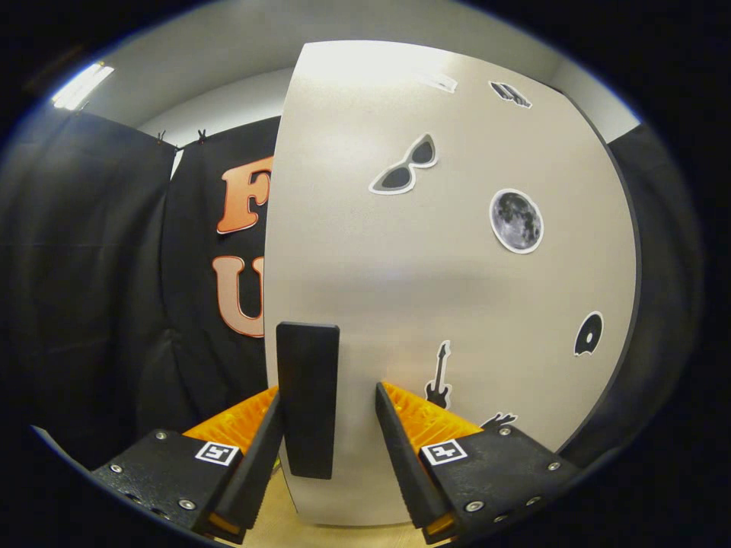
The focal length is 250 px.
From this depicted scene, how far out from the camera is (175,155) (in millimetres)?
791

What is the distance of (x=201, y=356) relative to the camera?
2.308 ft

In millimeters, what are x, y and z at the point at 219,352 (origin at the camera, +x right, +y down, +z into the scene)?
(-484, 302, 699)

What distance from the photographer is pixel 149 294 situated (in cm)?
67.3

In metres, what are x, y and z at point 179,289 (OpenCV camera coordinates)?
(-0.673, 0.059, 0.726)

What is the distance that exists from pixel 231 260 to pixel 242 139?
1.852ft

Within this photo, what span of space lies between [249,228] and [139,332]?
61.8 centimetres

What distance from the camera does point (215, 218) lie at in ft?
2.40

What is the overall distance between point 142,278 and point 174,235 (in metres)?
0.23

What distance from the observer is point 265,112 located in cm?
78.1

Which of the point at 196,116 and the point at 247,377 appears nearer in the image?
the point at 247,377

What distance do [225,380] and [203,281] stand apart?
409 millimetres

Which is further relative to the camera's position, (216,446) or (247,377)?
(247,377)

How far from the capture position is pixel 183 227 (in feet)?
2.44

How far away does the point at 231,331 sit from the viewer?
69.7 cm

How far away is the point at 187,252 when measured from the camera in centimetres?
73.5

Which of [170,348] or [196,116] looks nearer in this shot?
[170,348]

